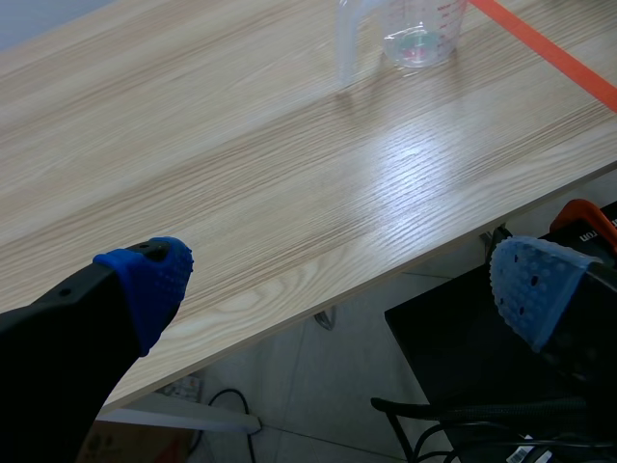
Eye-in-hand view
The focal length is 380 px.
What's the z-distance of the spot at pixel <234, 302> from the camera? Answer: 30.3 centimeters
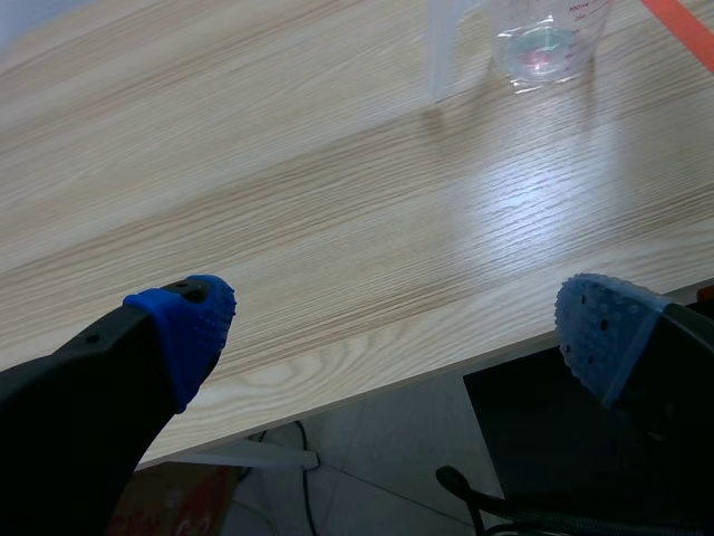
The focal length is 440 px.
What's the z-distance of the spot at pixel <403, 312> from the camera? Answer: 28.5 centimeters
